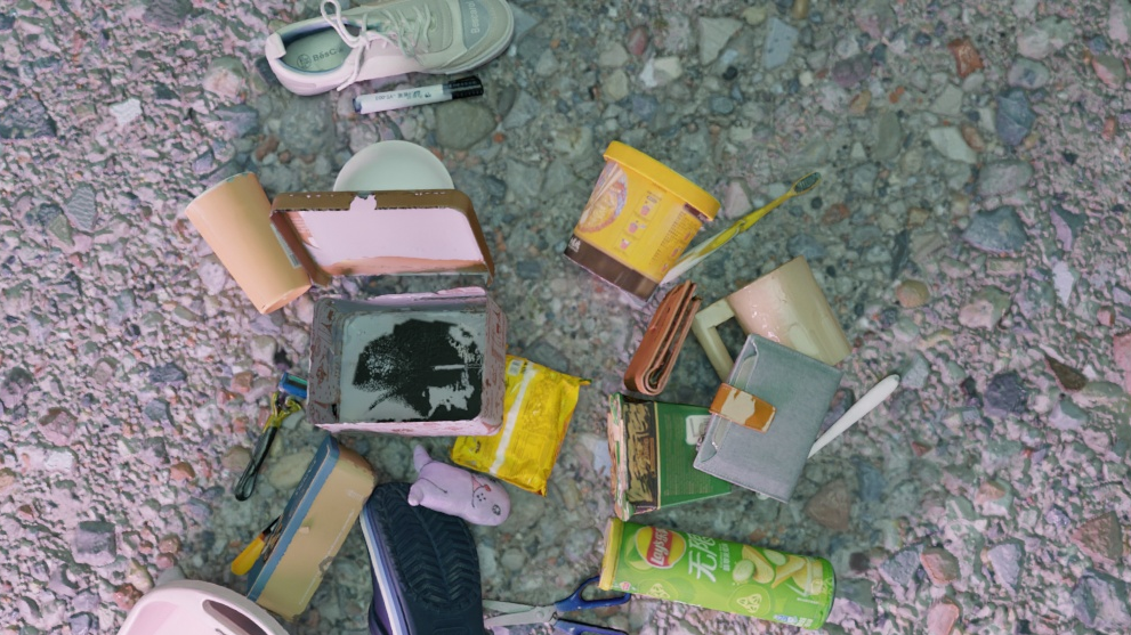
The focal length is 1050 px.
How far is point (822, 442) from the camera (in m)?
1.014
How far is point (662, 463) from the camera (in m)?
0.932
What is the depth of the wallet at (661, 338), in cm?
96.2
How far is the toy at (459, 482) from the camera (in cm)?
101.8
